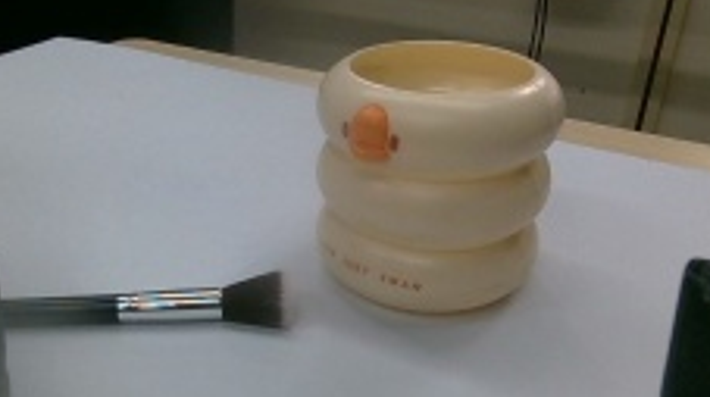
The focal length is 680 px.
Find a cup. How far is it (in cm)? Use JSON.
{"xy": [439, 173], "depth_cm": 25.9}
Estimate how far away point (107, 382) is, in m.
0.27
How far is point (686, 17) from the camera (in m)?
1.32
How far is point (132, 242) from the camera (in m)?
0.36
